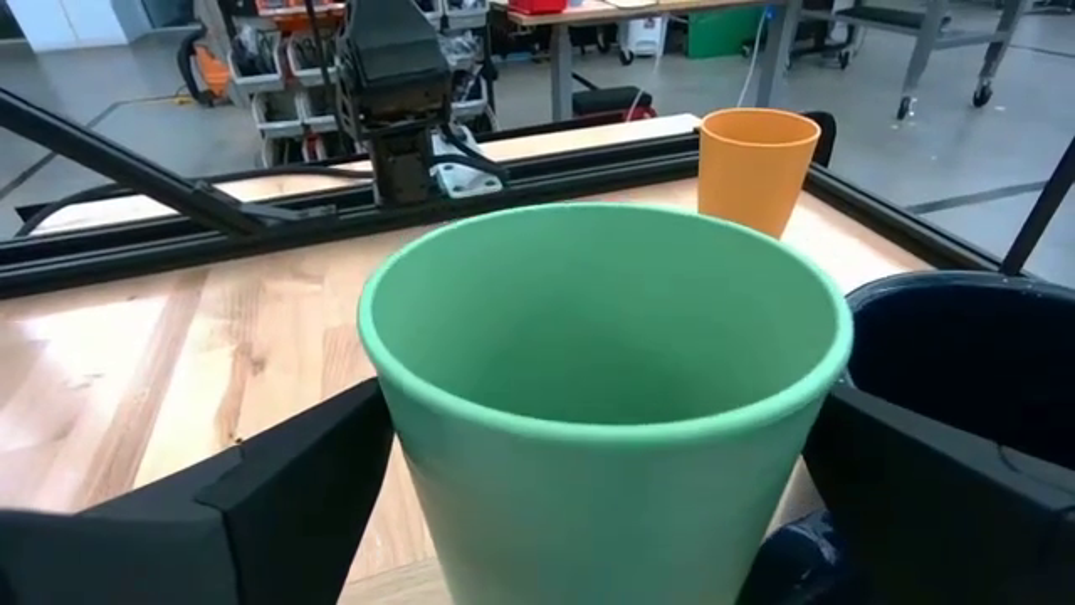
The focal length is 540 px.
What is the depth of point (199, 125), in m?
3.292
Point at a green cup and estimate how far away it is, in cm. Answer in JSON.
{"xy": [607, 341], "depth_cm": 14.8}
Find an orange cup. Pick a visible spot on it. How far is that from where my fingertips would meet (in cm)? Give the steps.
Where the fingertips would meet: at (592, 398), depth ≈ 10.9 cm
Orange cup: at (766, 177), depth ≈ 35.9 cm
Ahead = object depth - fingertip depth = 35.9 - 10.9 = 25.0 cm
Right of the fingertips ≈ 14.1 cm
Down from the fingertips ≈ -10.4 cm
Total distance = √(ahead² + right² + down²) = √(25.0² + 14.1² + (-10.4)²) = 30.5 cm
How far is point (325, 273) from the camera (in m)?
0.438
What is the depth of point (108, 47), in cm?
457.8
